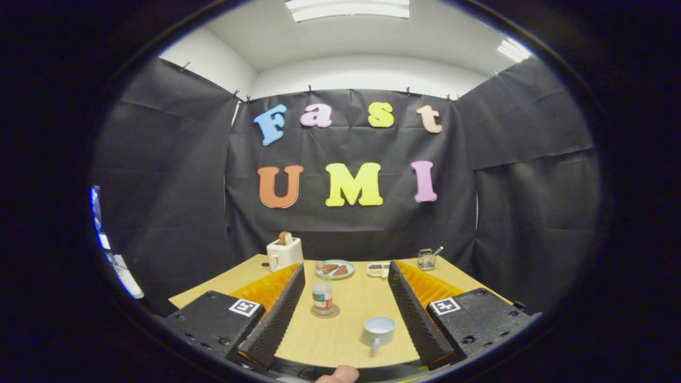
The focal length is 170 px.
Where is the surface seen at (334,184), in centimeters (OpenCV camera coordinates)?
(-5.0, -7.5, 80.7)

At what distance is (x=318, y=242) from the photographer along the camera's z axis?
2.646 feet

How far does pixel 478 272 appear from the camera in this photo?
69.1cm

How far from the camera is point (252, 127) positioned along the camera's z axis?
0.852 m

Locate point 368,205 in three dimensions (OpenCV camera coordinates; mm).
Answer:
(109, 35, 803)

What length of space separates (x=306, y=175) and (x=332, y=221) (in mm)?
278

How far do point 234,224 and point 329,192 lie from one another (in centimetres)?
59.7

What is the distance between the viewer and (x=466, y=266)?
76.4cm

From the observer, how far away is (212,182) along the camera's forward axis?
753mm

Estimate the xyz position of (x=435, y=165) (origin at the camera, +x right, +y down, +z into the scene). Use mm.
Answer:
(445, -185, 763)

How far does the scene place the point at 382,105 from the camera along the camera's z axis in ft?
2.553

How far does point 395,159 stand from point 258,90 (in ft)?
3.521

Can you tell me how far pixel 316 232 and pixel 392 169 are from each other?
49.6cm

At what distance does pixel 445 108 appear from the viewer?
73.9 cm

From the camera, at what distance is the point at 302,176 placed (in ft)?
2.713

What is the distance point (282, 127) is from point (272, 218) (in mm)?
562

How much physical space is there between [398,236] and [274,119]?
974 mm

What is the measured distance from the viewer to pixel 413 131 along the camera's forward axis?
2.528 ft
